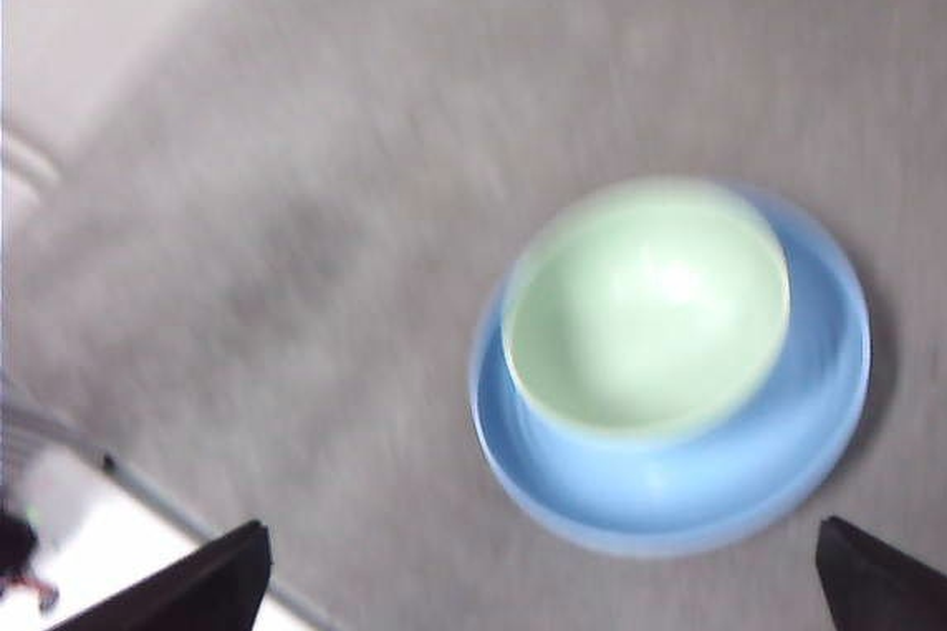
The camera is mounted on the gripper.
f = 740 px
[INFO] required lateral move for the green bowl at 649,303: right
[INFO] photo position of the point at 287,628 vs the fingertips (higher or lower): lower
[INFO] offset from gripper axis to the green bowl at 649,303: right: 5.7 cm, then down: 4.2 cm
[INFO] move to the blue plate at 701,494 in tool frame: right: 7.5 cm, then down: 11.4 cm, then forward: 20.4 cm
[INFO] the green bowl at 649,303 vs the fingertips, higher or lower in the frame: higher
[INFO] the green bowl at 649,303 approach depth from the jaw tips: 27.9 cm
